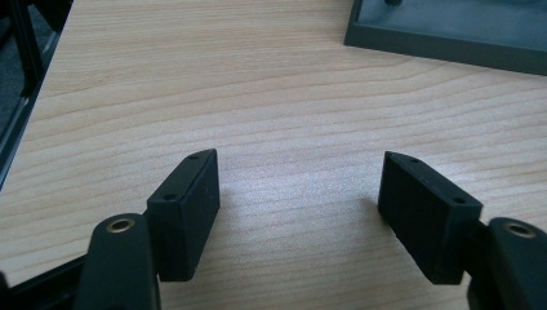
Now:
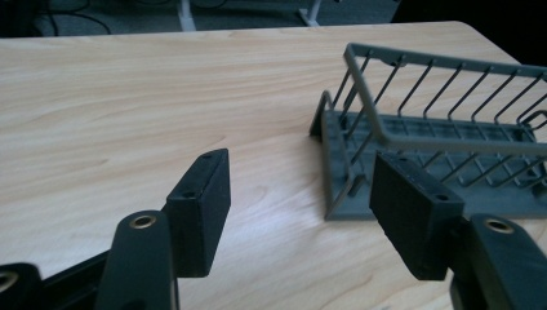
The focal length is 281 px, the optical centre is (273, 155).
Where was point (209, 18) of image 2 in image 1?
out of view
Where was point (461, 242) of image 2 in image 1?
on the gripper
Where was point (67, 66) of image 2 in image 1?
out of view
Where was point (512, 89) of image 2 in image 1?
out of view
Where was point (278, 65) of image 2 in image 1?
out of view
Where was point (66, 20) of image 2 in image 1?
out of view
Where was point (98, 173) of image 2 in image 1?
out of view
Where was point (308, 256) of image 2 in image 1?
out of view
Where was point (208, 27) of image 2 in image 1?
out of view
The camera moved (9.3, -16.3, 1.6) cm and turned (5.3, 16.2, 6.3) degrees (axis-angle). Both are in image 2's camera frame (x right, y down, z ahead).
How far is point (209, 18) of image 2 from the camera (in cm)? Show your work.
Match in image 1: out of view, so can't triangulate
Depth: about 157.0 cm
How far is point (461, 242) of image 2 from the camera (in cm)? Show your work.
Match in image 1: it moves with the camera, so can't triangulate
Depth: about 6.6 cm
